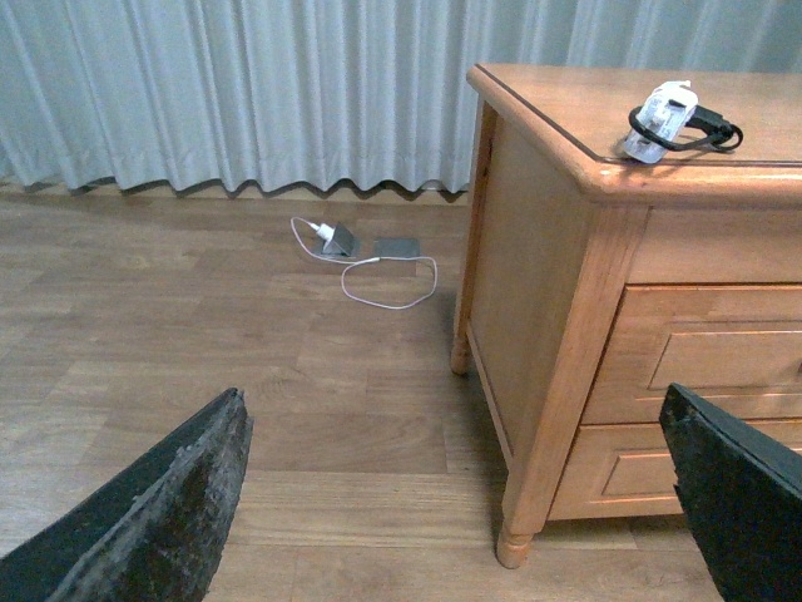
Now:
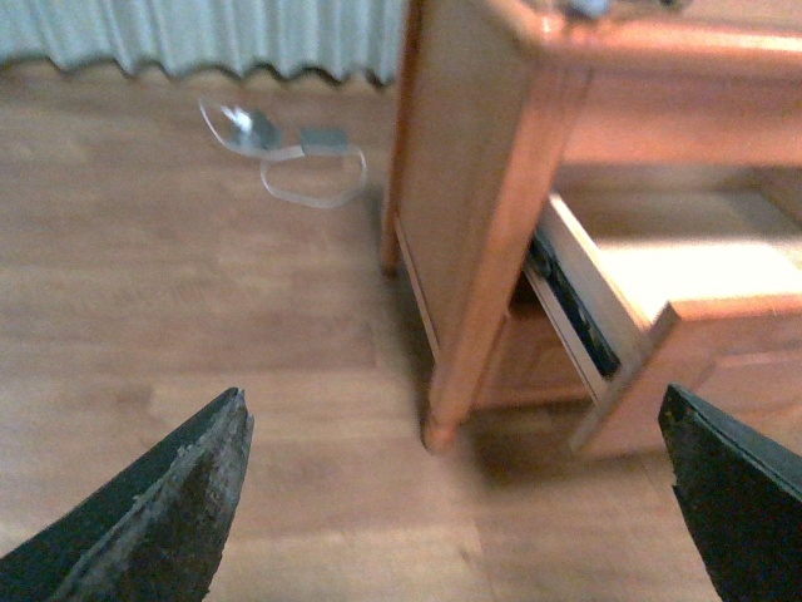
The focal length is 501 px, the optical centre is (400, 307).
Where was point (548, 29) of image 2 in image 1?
[605, 172]
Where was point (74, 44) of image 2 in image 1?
[191, 172]
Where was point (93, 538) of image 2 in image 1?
on the gripper
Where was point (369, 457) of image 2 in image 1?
[439, 566]
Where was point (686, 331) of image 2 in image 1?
hidden
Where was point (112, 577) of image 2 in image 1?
on the gripper
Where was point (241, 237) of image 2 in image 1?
[321, 339]
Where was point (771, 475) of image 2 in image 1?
on the gripper
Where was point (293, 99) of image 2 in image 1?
[371, 210]
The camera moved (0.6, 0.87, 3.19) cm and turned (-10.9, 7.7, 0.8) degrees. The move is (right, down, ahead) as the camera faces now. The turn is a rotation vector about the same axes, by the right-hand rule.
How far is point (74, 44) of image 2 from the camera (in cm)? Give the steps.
Match in image 1: (191, 172)
Lens distortion: small
Without the rotation = (191, 172) rotated by (10.9, -7.7, -0.8) degrees = (83, 52)
Disparity in x = 83 - 74 = 9 px, too small to triangulate
Estimated depth ≈ 131.9 cm
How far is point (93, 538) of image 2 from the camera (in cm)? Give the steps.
Match in image 1: it moves with the camera, so can't triangulate
Estimated depth ≈ 6.1 cm
